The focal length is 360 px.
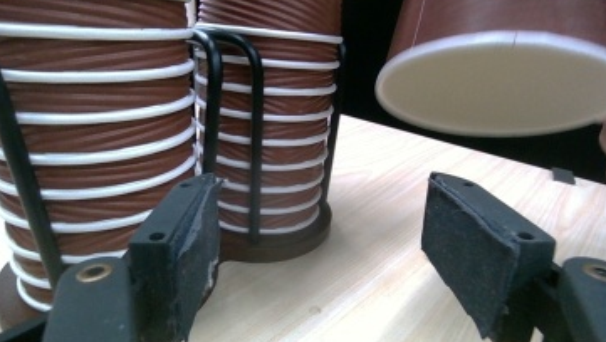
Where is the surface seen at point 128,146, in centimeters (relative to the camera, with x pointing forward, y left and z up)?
(13.2, 6.5, 0.9)

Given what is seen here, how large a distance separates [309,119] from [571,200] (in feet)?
0.981

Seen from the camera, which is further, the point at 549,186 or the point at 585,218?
the point at 549,186

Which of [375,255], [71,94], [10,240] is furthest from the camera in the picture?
[375,255]

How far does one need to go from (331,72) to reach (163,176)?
0.119 metres

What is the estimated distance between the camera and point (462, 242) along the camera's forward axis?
0.086 metres

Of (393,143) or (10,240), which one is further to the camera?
(393,143)

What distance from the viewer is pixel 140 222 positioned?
145 millimetres

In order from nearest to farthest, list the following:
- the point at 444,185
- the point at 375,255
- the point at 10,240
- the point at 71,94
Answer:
1. the point at 444,185
2. the point at 71,94
3. the point at 10,240
4. the point at 375,255

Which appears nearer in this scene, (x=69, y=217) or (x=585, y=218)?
(x=69, y=217)

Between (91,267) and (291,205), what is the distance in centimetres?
16.0

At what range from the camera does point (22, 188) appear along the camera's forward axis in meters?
0.117

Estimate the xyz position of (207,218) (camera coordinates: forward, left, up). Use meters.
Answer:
(0.089, 0.024, -0.012)

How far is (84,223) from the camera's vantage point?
0.134 metres

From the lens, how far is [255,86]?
7.16 inches

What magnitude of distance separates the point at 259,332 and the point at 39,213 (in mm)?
107

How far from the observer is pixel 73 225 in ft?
0.434

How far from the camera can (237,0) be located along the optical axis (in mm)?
183

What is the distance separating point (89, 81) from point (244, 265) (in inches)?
5.37

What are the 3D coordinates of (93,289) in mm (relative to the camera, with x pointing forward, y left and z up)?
(59, 36, -20)

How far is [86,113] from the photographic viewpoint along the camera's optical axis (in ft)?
0.394

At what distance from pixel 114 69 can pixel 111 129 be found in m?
0.021

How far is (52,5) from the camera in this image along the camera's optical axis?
0.108 m
